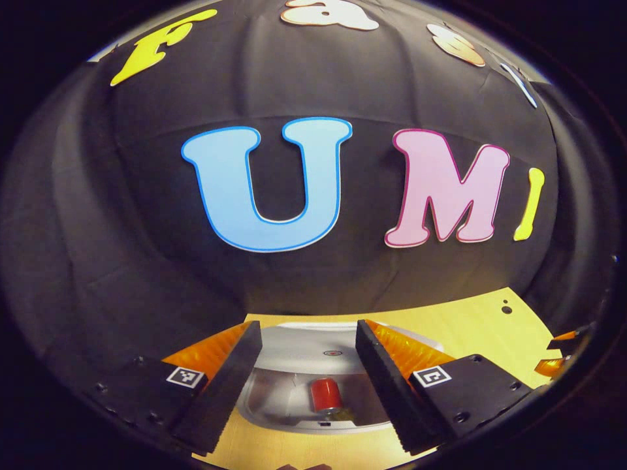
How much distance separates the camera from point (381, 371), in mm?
87
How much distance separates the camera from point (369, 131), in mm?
350
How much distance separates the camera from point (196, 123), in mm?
323
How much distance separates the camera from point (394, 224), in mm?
445
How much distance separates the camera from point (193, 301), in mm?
556
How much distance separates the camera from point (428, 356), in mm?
86
